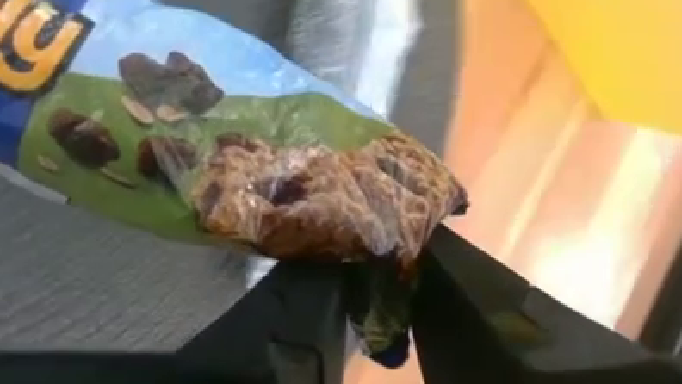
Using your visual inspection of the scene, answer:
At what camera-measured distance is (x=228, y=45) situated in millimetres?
77

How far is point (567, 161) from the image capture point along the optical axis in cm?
28.2

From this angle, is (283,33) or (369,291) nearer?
(369,291)

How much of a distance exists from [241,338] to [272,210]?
19 mm

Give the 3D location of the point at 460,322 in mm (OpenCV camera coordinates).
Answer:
(15, 17, 74)

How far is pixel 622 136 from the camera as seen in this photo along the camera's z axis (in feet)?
1.00

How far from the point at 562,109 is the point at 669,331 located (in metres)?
0.17

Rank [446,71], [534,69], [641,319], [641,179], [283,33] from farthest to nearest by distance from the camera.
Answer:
[641,319] > [641,179] > [534,69] > [446,71] > [283,33]

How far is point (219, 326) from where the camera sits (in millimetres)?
65

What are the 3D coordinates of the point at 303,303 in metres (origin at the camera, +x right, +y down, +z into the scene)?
(-0.005, 0.014, 0.071)

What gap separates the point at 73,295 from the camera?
153 millimetres

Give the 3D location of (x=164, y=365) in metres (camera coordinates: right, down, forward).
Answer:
(-0.012, 0.011, 0.037)

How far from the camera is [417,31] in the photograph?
0.685 feet

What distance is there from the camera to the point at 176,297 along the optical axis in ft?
0.56

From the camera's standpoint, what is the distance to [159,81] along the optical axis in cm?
7.2

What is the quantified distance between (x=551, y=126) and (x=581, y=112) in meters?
0.02

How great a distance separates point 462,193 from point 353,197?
0.03 metres

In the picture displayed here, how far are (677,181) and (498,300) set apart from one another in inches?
13.36

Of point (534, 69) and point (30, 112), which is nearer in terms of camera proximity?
point (30, 112)

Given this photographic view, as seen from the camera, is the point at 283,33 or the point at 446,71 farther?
the point at 446,71

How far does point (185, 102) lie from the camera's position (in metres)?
0.07

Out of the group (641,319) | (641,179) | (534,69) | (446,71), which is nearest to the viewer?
(446,71)

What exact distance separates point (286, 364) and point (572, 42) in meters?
0.23
